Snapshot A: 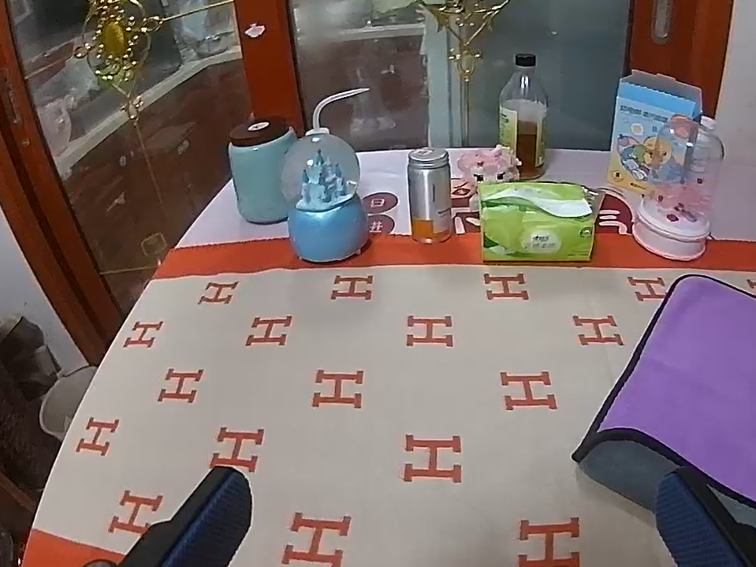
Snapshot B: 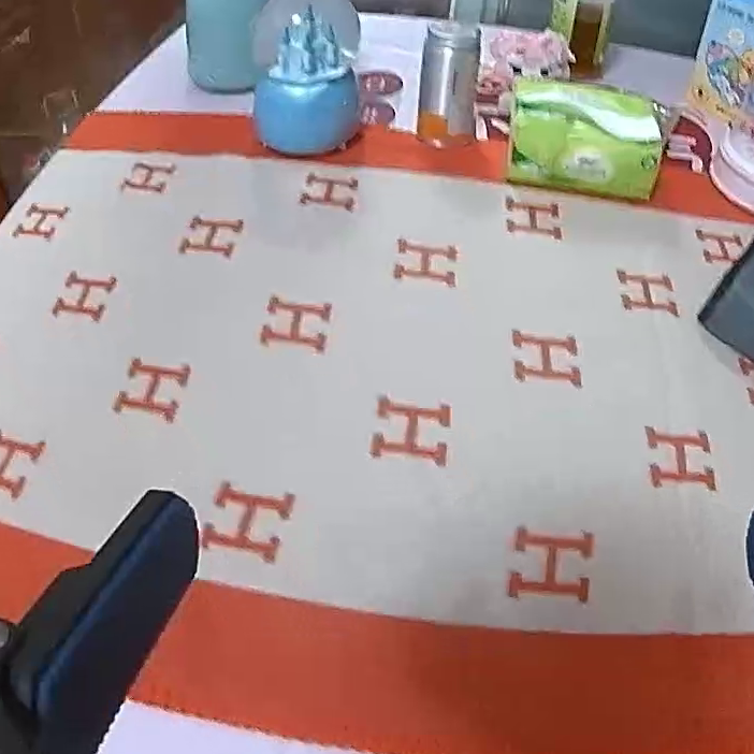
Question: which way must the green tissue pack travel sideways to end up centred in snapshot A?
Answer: Left

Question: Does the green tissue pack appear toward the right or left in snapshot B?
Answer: Right

